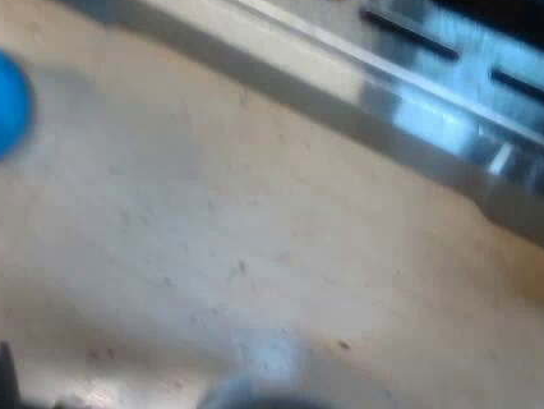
Distance, the spot at (x=373, y=359) to the espresso machine @ (x=436, y=35)?
a: 0.195m b: 0.082m c: 0.126m d: 0.053m
c: 0.126m
Estimate how far from the lens the espresso machine @ (x=436, y=35) is.
a: 1.719m b: 0.490m c: 0.918m d: 0.262m
d: 0.262m
The spot at (x=502, y=108) is less than 0.1m from camera, true?
a: Yes b: No
b: No
From this vantage point, how far off is the spot at (x=96, y=200)?
a: 1.169m b: 0.334m c: 0.625m
b: 0.334m
